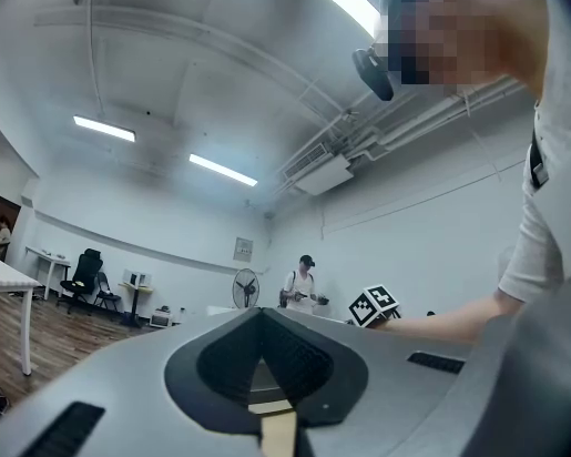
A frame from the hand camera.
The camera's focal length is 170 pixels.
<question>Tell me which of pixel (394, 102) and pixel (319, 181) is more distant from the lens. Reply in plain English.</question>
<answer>Out of pixel (394, 102) and pixel (319, 181), the one further from the camera is pixel (319, 181).</answer>
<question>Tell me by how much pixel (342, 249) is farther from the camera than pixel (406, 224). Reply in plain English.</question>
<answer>The difference in camera distance, pixel (342, 249) minus pixel (406, 224), is 0.70 meters.</answer>
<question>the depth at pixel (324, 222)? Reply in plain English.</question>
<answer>Pixel (324, 222) is at a depth of 3.17 meters.</answer>
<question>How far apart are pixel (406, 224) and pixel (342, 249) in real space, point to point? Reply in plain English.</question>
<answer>Pixel (406, 224) and pixel (342, 249) sit about 1.04 meters from each other.</answer>
